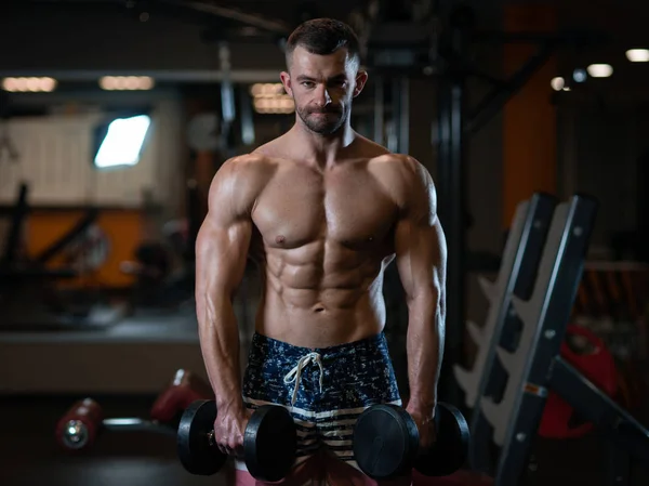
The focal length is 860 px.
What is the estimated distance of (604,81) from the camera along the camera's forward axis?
4848mm

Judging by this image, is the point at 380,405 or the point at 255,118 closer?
the point at 380,405

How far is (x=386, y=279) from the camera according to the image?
358 centimetres

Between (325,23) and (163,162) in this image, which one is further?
(163,162)

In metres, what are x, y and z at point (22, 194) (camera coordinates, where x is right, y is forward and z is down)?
(-1.86, 5.28, -0.30)

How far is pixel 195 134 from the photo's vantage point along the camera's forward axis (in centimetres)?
445

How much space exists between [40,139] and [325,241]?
7075 mm

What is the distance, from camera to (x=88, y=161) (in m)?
8.25

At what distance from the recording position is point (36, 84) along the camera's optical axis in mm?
7625

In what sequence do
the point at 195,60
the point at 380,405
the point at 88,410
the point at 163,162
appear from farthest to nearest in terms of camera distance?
the point at 163,162, the point at 195,60, the point at 88,410, the point at 380,405

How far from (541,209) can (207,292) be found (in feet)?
5.45

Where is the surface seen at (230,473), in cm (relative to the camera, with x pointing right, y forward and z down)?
(-26, 243, 65)

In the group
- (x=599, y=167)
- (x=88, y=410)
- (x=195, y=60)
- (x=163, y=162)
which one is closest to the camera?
(x=88, y=410)

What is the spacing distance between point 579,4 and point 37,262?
12.5 ft

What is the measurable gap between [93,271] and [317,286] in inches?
253

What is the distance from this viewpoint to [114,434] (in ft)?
13.7

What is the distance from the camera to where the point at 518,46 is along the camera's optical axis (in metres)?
4.78

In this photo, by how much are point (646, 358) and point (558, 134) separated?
1.38m

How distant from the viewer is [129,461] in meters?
3.68

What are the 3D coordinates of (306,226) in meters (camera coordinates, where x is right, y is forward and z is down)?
(-0.03, 1.51, -0.03)

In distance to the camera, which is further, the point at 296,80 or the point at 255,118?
the point at 255,118

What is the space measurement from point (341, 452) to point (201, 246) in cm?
45

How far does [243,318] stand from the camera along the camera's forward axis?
153 inches
